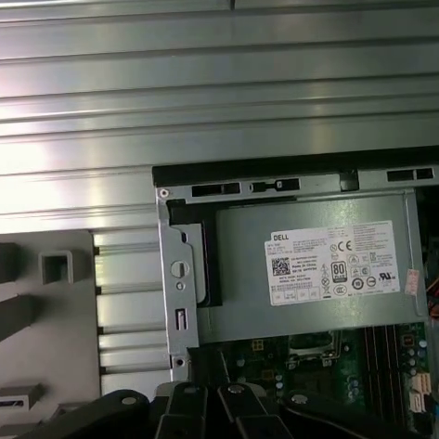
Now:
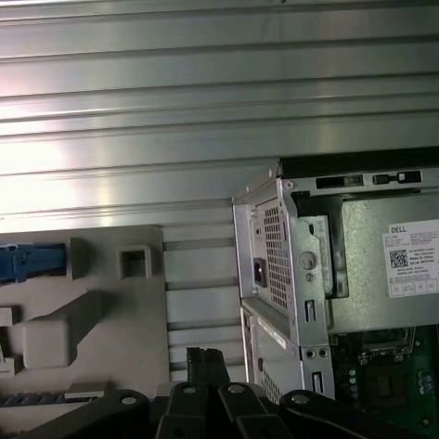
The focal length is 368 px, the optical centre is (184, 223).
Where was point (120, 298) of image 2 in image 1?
[48, 302]
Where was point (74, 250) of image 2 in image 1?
[0, 254]
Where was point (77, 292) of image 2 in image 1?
[8, 296]
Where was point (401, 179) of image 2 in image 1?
[279, 187]
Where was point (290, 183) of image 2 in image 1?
[166, 191]
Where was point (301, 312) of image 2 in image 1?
[171, 320]
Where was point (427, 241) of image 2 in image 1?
[310, 249]
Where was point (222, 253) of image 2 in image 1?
[156, 257]
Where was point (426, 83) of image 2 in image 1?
[361, 88]
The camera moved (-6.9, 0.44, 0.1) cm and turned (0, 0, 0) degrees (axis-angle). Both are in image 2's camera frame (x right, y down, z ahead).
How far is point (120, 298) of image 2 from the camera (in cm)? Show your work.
In image 1: (48, 302)
Lens distortion: small
Corrected for the turn = (48, 302) rotated by (0, 0, 0) degrees = (48, 302)
Disparity in x = 48 - 120 = -72 px
Pixels from centre = 48 - 184 = -136 px
Depth = (focal length * move right - pixels from centre * move ahead) / disparity = (368 * (-6.9) - (-136) * 0.1) / (-72) = (-2539.2 - (-13.6)) / (-72) = -2525.6 / (-72) = 35.1 cm
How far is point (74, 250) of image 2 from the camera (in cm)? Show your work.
In image 1: (0, 254)
Lens distortion: small
Corrected for the turn = (0, 254) rotated by (0, 0, 0) degrees = (0, 254)
Disparity in x = 0 - 74 = -74 px
Pixels from centre = 0 - 184 = -184 px
Depth = (focal length * move right - pixels from centre * move ahead) / disparity = (368 * (-6.9) - (-184) * 0.1) / (-74) = (-2539.2 - (-18.4)) / (-74) = -2520.8 / (-74) = 34.1 cm
